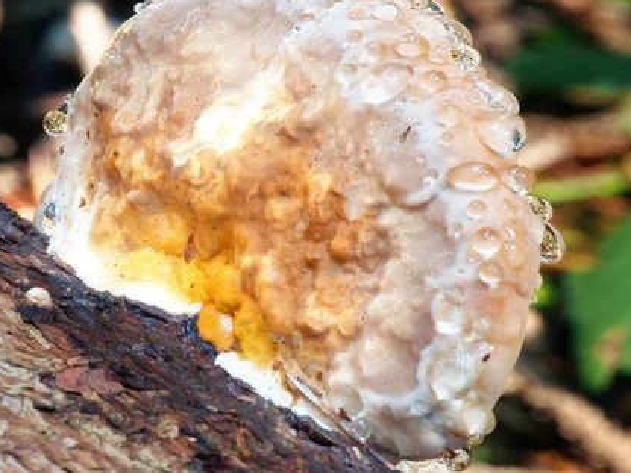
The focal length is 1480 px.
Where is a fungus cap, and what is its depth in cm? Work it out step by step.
Location: (310, 193)
Edge pixels: (123, 25), (510, 366)
Span in pixels = sqrt((510 - 123)^2 + (366 - 25)^2) = 516 px
Actual span: about 5.8 cm
Depth = focal length * actual span / span in pixels = 1480 * 5.8 / 516 = 16.6 cm
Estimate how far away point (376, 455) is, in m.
0.166
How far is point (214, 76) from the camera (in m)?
0.176
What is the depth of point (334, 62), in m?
0.165
